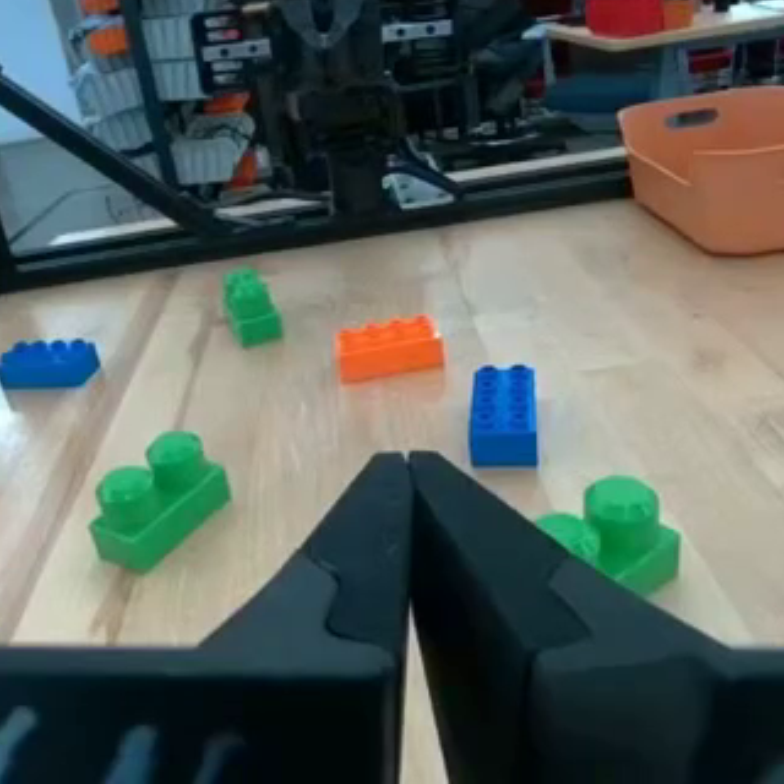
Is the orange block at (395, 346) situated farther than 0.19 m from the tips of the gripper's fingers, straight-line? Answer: yes
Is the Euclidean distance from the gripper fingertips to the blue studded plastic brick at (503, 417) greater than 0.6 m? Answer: no
